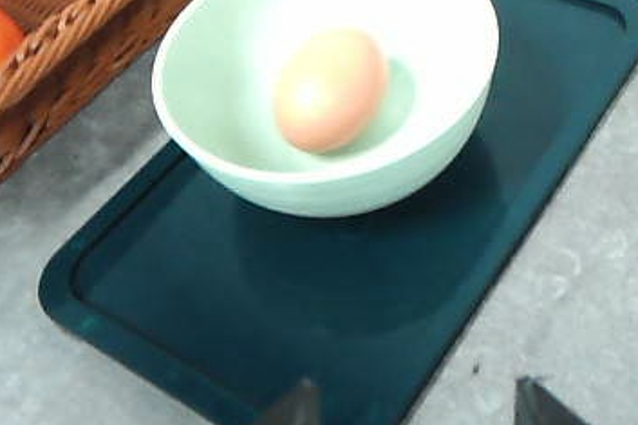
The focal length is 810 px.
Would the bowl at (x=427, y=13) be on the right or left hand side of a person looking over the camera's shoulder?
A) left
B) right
B
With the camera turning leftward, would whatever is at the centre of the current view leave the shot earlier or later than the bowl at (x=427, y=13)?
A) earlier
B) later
B
